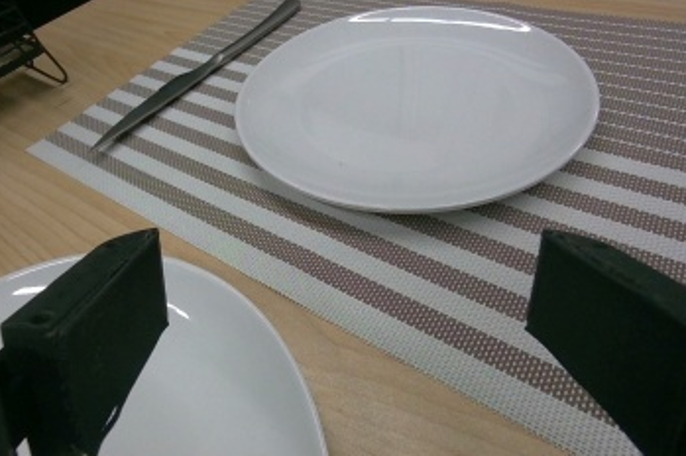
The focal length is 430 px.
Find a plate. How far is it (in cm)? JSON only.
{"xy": [415, 109], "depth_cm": 25.5}
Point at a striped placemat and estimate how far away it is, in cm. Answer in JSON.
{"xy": [415, 280], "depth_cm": 18.4}
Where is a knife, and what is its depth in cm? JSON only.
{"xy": [173, 89], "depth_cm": 30.9}
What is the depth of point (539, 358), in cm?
15.5
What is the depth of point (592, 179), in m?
0.205
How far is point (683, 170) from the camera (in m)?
0.202
